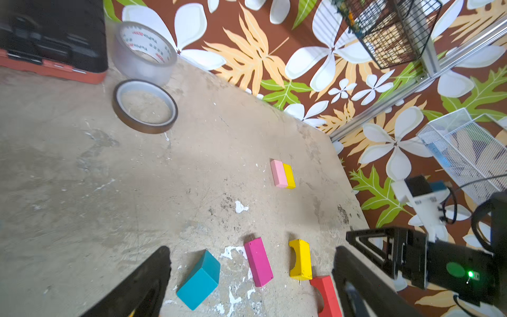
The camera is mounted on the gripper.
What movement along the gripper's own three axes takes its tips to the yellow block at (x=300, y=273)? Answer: Right 8.4 centimeters, down 21.7 centimeters, forward 12.7 centimeters
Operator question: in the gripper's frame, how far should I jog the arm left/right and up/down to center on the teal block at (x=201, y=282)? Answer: Left 5.9 centimeters, down 13.2 centimeters
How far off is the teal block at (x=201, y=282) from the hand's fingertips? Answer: 15.9 centimeters
